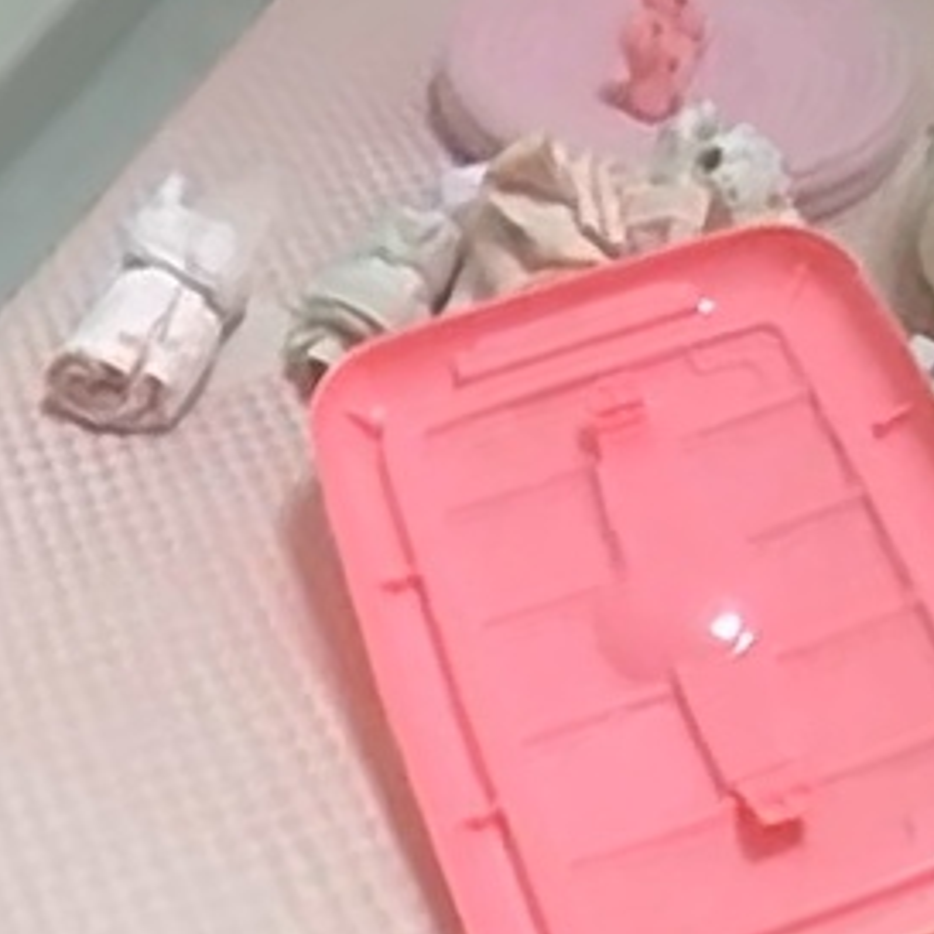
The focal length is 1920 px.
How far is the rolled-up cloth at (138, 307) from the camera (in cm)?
71.7
